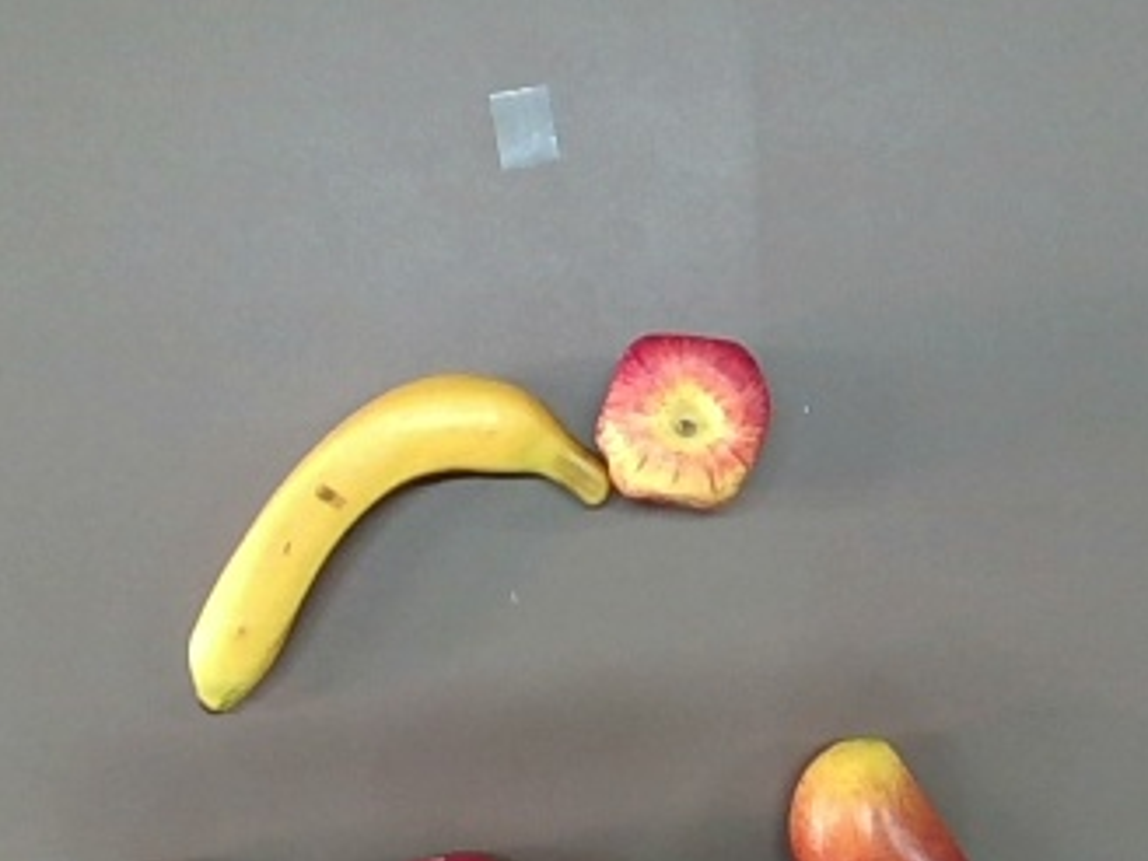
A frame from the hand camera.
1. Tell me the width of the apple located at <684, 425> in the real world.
6.1 centimeters
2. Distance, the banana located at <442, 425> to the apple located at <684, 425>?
9.3 centimeters
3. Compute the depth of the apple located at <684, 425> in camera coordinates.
50.0 centimeters
